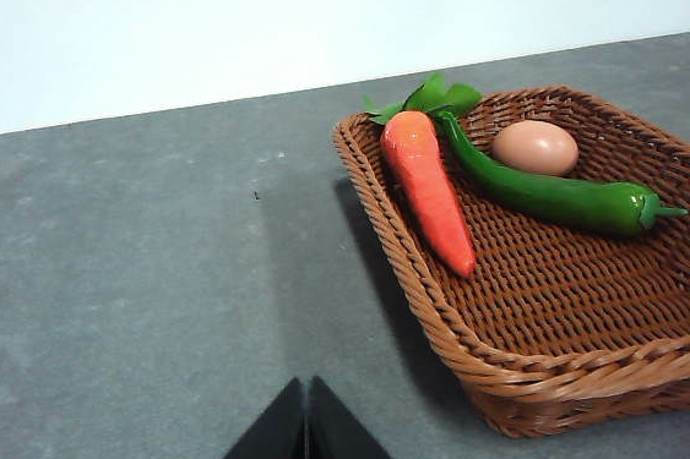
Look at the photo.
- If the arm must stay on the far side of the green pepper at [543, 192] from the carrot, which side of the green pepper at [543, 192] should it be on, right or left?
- right
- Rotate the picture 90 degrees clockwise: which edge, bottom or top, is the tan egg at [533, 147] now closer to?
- bottom
